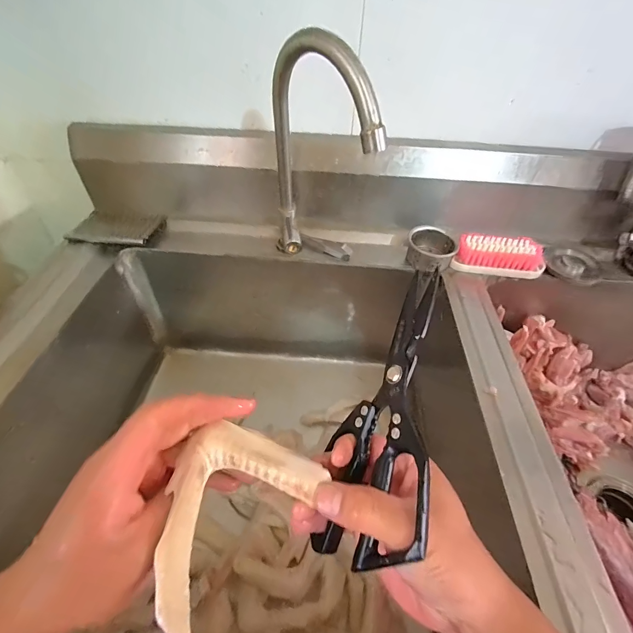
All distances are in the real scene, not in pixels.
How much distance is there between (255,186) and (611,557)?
29.43 inches

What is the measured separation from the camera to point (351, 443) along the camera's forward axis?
0.259 m

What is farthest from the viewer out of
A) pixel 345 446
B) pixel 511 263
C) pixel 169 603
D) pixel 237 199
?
pixel 237 199

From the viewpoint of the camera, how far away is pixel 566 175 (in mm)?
508

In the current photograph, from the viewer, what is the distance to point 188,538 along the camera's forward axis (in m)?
0.208

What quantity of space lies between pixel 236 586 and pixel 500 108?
2.392 feet

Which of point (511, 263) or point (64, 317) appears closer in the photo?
point (64, 317)

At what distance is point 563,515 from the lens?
0.298 meters

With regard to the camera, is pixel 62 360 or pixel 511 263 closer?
pixel 62 360

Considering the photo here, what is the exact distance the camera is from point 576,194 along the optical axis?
0.517m

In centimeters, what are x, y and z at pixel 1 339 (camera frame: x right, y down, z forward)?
(-36.8, 2.7, 40.9)

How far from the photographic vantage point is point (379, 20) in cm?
43.8

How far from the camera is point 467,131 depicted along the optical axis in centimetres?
52.1

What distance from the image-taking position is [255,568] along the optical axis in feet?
1.465

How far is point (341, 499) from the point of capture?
21.8cm

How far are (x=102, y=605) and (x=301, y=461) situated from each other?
0.428ft

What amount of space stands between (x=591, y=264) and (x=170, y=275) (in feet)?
2.247

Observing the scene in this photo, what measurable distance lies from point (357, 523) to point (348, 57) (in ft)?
1.132

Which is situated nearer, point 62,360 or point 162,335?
point 62,360

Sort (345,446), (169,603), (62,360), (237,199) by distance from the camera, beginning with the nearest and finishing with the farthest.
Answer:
(169,603) → (345,446) → (62,360) → (237,199)

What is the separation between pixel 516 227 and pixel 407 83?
0.923 ft

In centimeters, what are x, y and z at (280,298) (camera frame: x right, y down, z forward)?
(-6.5, -3.2, 63.8)

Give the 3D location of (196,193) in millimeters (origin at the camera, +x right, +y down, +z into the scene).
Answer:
(-216, -223, 632)
